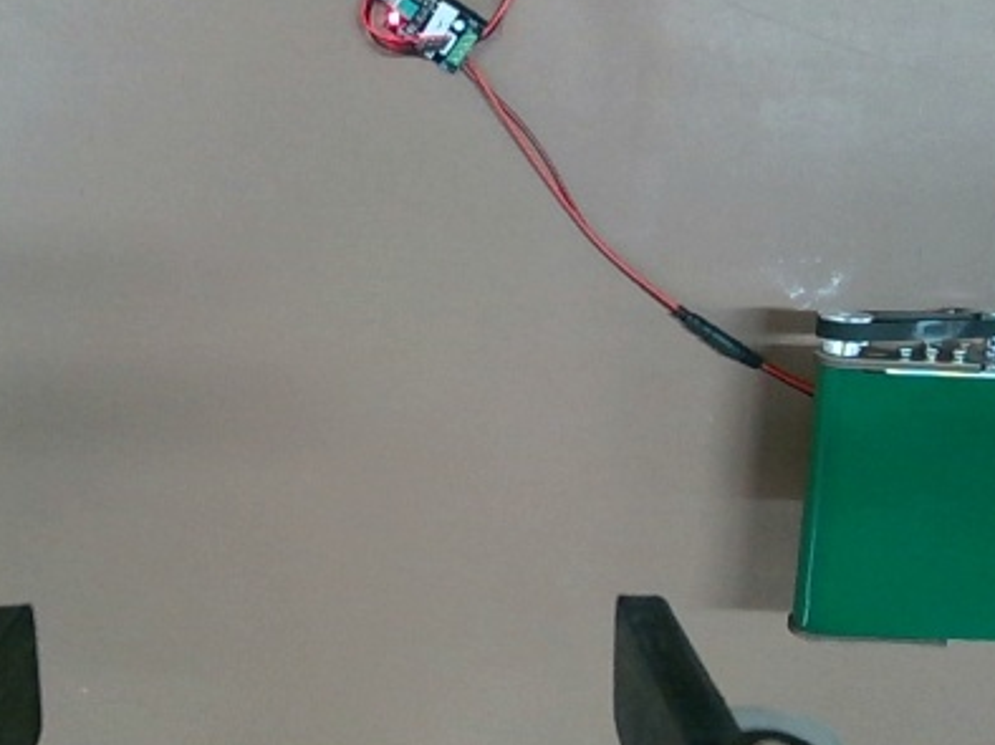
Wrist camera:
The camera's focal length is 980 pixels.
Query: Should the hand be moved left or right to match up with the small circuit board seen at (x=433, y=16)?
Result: right
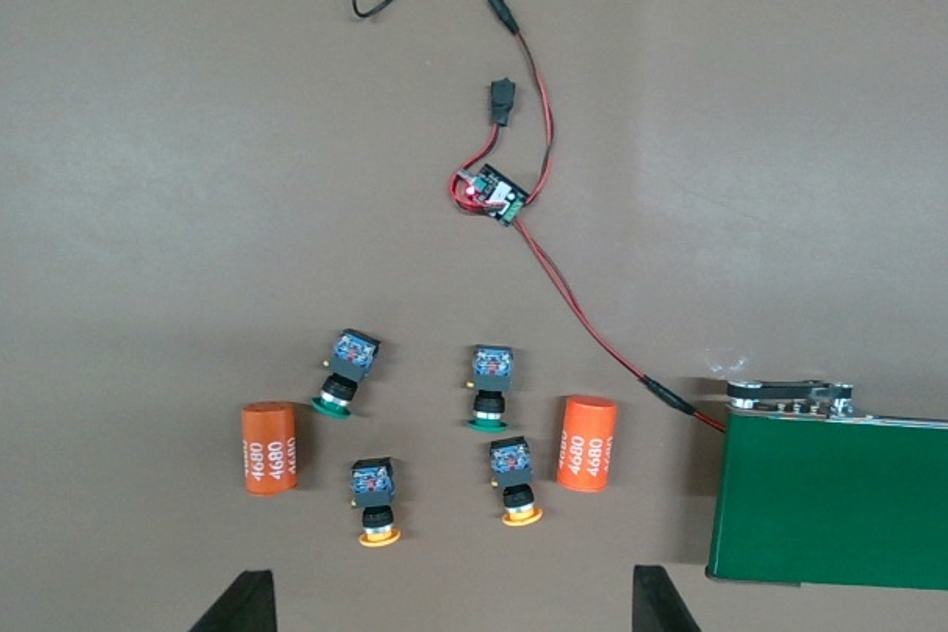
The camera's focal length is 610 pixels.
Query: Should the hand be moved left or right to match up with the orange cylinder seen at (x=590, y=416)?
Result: right
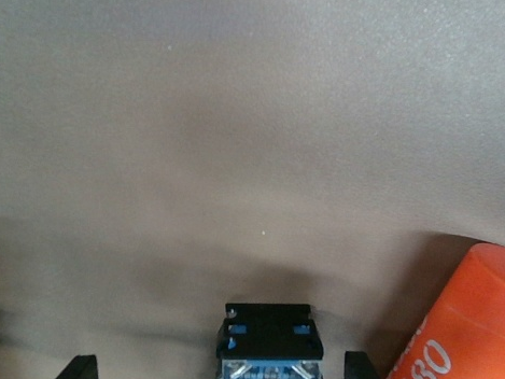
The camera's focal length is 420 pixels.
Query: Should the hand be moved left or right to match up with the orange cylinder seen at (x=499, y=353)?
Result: right
